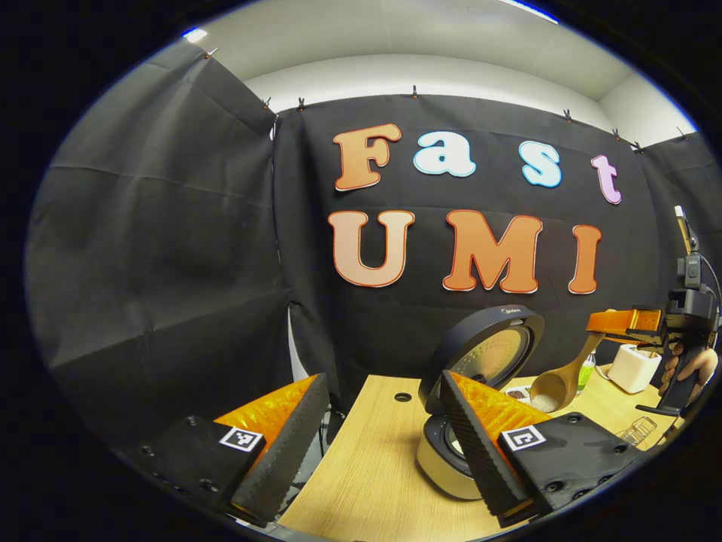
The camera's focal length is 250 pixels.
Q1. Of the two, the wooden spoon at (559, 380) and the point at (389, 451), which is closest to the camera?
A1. wooden spoon at (559, 380)

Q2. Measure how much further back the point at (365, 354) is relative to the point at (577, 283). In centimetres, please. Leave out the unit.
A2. 32.5

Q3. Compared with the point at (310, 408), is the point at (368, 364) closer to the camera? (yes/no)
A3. No

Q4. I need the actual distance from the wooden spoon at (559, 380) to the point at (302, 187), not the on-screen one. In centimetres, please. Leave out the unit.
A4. 104.7

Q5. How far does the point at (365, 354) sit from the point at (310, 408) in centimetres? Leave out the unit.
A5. 91.6

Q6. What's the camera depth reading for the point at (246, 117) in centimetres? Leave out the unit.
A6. 68.5

